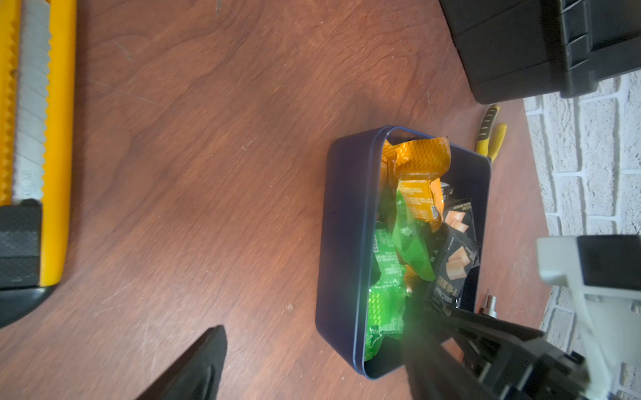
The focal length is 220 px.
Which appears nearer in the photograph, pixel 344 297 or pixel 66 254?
pixel 66 254

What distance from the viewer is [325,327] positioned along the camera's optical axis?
0.641 ft

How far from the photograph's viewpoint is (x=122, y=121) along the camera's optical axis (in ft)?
0.409

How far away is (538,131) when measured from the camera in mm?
492

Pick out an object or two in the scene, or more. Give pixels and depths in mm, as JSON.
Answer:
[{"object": "yellow utility knife", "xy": [51, 138], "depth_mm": 104}]

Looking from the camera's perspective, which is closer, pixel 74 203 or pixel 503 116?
pixel 74 203

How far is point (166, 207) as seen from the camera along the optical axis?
140mm

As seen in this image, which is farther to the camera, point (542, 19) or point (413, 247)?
point (542, 19)

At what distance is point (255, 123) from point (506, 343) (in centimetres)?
24.1

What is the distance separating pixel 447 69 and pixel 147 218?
0.357 meters

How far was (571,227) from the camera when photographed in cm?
59.5

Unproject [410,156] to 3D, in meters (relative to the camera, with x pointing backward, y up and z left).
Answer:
(-0.194, 0.038, -0.082)

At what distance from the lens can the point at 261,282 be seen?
0.582 ft

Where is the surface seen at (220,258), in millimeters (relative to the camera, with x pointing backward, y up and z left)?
(-159, -37, 68)

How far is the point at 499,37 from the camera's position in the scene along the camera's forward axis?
0.258m

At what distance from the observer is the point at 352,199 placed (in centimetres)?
17.1

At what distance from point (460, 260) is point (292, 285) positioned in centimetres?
16.4

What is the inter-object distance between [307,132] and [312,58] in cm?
5.6
